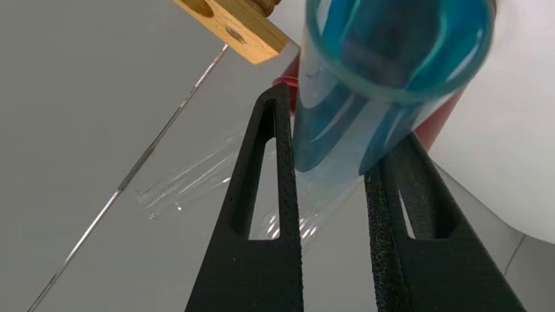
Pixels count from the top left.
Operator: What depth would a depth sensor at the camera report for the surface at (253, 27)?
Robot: About 0.179 meters.
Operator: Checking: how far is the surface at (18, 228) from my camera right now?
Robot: About 0.368 meters.
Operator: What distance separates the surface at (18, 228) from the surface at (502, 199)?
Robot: About 0.442 meters.
